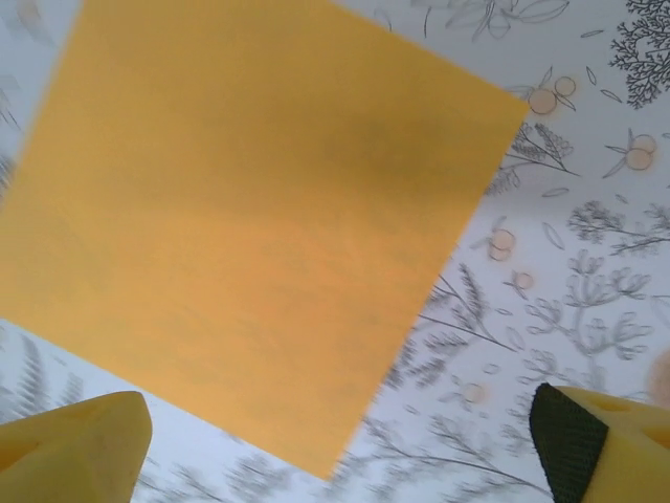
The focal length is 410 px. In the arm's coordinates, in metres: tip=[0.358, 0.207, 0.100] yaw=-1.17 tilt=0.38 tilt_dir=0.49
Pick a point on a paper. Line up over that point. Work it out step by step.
Paper: at (249, 183)
Going straight down, the gripper lands at: (347, 319)
Offset right in the image ≈ -0.042 m
Offset up in the image ≈ 0.060 m
Image right, in the arm's axes = (cos(yaw), sin(yaw)) = (cos(-1.17), sin(-1.17)) = (0.390, -0.921)
Image up, in the arm's axes = (-sin(yaw), cos(yaw)) = (0.921, 0.390)
Move = offset right · image right + offset up · image up = -0.042 · (0.390, -0.921) + 0.060 · (0.921, 0.390) = (0.039, 0.062) m
Goal = tip + move = (0.358, 0.207) + (0.039, 0.062) = (0.397, 0.269) m
Distance to move = √(0.039² + 0.062²) = 0.073 m
Lined up to begin with (within 0.02 m)? 0.073 ≥ 0.02, so no
